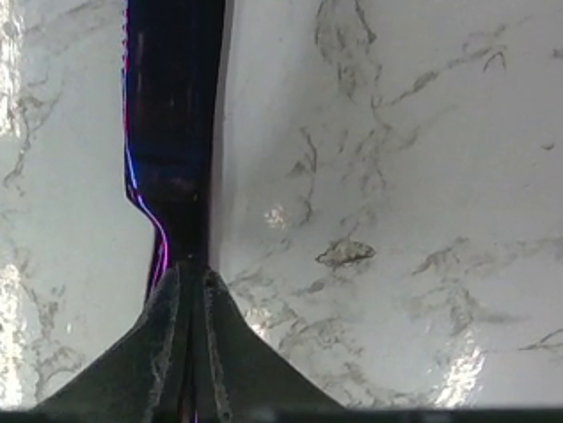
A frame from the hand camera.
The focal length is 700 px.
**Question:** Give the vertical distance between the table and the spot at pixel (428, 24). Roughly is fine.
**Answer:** 0 mm

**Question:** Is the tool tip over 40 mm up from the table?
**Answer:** no

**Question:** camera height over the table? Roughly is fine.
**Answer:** 133 mm

